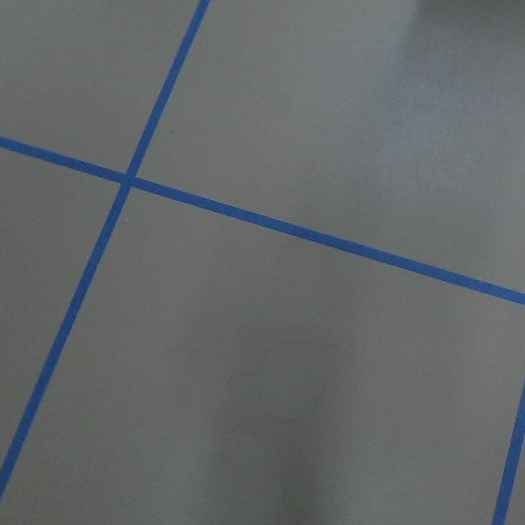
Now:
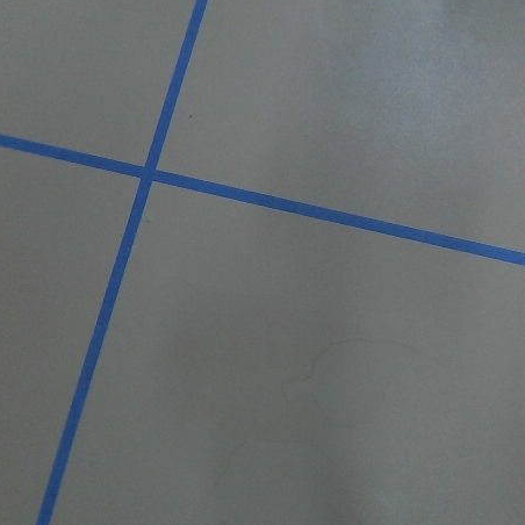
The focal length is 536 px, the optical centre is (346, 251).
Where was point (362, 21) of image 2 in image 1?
[331, 62]
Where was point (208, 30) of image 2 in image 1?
[194, 60]
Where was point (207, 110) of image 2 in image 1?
[186, 129]
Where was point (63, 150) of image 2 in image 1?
[55, 154]
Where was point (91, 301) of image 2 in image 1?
[64, 290]
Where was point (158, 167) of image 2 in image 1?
[138, 176]
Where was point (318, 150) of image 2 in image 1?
[282, 170]
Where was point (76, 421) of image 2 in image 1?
[39, 397]
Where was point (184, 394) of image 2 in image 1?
[139, 380]
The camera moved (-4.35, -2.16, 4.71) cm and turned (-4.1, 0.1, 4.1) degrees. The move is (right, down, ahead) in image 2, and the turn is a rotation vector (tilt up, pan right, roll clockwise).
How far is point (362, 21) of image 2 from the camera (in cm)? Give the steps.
In image 1: (331, 62)
Lens distortion: small
Corrected for the turn = (331, 62) rotated by (4.1, -0.1, -4.1) degrees = (314, 19)
Disparity in x = 314 - 362 = -48 px
Pixels from centre = 314 - 346 = -32 px
Depth = (focal length · move right - pixels from centre · move ahead) / disparity = (536 · (-4.35) - (-32) · 4.71) / (-48) = (-2331.6 - (-150.72)) / (-48) = -2180.88 / (-48) = 45.4 cm
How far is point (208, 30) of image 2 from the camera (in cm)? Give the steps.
In image 1: (194, 60)
Lens distortion: small
Corrected for the turn = (194, 60) rotated by (4.1, -0.1, -4.1) degrees = (174, 27)
Disparity in x = 174 - 208 = -34 px
Pixels from centre = 174 - 346 = -172 px
Depth = (focal length · move right - pixels from centre · move ahead) / disparity = (536 · (-4.35) - (-172) · 4.71) / (-34) = (-2331.6 - (-810.12)) / (-34) = -1521.48 / (-34) = 44.7 cm
